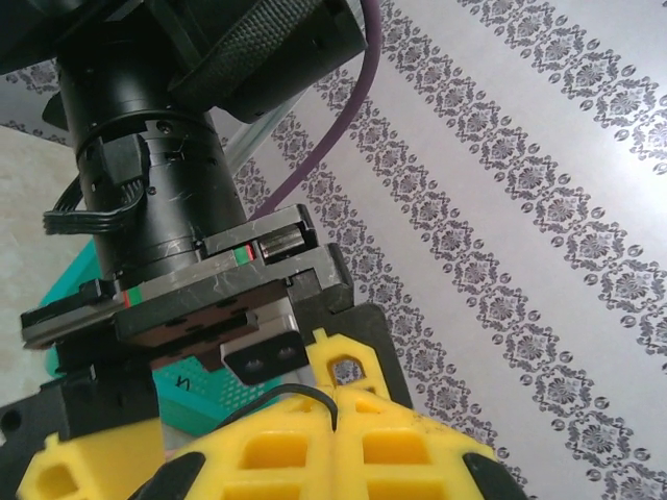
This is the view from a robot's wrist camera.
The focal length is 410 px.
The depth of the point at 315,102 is 80.1 centimeters.
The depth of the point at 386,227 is 67.0 centimeters.
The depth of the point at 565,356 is 49.6 centimeters.
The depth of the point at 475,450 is 6.5 centimeters.
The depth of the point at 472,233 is 58.6 centimeters.
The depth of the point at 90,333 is 13.2 centimeters.
